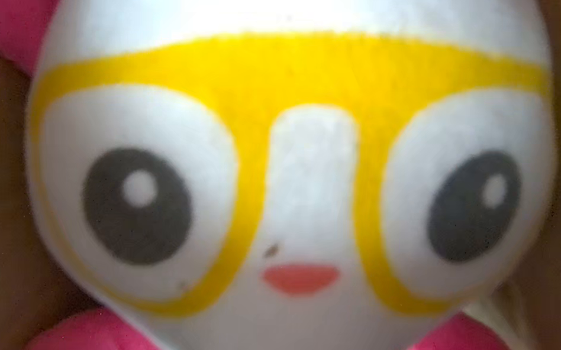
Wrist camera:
I'd like the distance from the camera to the plush doll located at (292, 130).
6.4 cm
Estimate how far the plush doll located at (292, 130) lies from the point at (200, 240) in the physical scene.
2.3 cm
What's the depth to the point at (57, 60)?
7.2 cm
